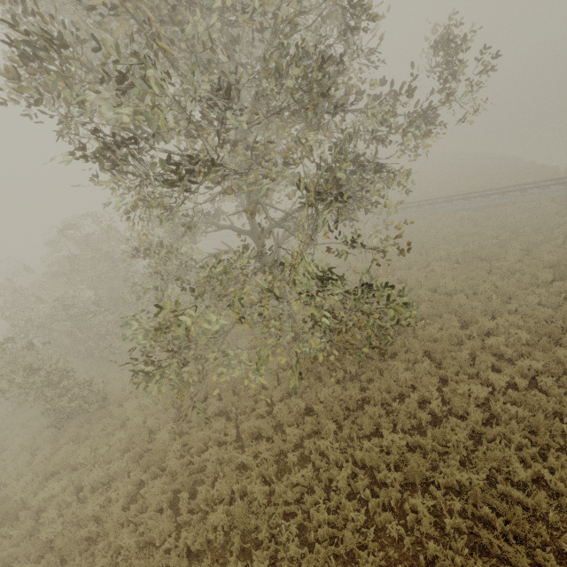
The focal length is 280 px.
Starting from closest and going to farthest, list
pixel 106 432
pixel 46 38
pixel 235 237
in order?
pixel 46 38 < pixel 106 432 < pixel 235 237

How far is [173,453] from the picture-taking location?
9125 mm

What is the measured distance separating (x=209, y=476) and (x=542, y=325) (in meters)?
12.2

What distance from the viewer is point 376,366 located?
10430 millimetres

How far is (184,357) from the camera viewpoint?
875 cm

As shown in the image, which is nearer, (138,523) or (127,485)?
(138,523)

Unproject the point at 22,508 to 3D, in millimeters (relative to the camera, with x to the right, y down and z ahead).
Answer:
(-8412, 7241, 9141)

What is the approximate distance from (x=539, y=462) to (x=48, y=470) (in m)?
14.7

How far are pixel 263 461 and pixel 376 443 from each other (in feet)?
10.6

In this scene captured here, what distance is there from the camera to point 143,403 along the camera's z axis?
11766 millimetres

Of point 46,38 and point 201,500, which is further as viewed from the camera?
point 201,500

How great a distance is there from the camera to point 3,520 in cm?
881

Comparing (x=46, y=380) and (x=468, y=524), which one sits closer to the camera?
(x=468, y=524)

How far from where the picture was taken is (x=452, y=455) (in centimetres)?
702

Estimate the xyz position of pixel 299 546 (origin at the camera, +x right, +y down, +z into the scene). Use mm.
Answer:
(369, 5914, 6383)

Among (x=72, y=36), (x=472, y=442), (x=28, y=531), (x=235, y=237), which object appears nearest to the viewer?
(x=72, y=36)

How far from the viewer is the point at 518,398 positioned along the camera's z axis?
310 inches

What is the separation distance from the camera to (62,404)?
10.2 metres

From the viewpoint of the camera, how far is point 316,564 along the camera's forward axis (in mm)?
5746

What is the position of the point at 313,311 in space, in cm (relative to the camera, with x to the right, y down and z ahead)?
(61, 57, 580)

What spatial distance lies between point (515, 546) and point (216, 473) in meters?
7.10

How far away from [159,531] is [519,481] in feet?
28.6
